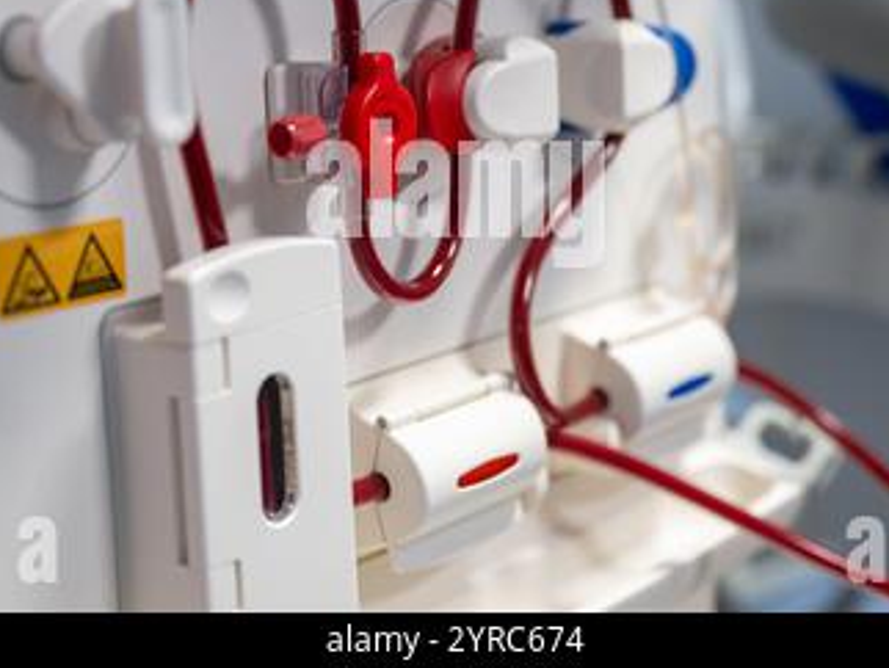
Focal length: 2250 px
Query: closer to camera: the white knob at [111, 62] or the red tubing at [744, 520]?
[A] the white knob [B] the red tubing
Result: A
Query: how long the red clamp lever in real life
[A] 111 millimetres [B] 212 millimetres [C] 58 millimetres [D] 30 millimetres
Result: C
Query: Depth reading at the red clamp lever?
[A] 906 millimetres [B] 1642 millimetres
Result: A
